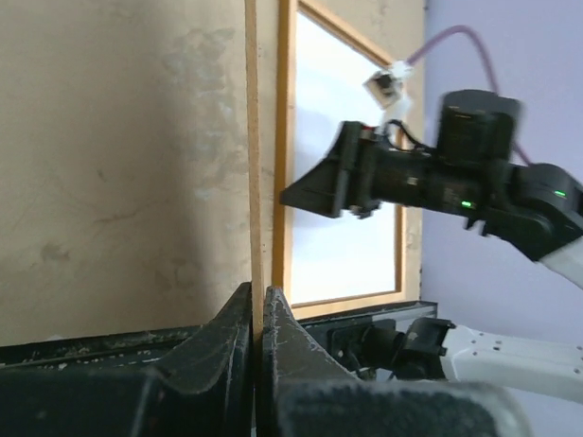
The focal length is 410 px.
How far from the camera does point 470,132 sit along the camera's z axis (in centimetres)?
35.9

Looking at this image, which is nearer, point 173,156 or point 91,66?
point 91,66

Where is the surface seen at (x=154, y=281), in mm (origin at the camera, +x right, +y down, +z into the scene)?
(-133, 61, 391)

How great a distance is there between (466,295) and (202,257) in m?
0.638

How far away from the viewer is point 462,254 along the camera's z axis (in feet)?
2.839

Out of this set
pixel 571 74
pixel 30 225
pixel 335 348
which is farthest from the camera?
pixel 571 74

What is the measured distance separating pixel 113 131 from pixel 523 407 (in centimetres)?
82.3

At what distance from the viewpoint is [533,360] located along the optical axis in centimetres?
48.4

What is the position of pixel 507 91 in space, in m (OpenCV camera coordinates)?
(0.442, -0.260, 0.838)

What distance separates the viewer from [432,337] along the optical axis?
1.891 feet

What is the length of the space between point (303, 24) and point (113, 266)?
420 mm

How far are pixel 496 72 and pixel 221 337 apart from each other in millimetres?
945

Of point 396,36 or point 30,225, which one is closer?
point 30,225

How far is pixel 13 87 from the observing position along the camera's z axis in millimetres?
306

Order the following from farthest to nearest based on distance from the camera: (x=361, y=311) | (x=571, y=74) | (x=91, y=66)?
(x=571, y=74)
(x=361, y=311)
(x=91, y=66)

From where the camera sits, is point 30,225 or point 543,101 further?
point 543,101

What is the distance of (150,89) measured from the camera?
39.3 cm

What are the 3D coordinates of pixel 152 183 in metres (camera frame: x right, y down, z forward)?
(-0.135, -0.034, 0.393)

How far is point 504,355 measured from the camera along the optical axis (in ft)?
1.661

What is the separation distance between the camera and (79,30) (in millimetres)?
344

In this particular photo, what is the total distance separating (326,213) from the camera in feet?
1.447

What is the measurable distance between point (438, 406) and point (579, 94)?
92.2 cm

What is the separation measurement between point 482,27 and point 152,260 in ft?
2.853
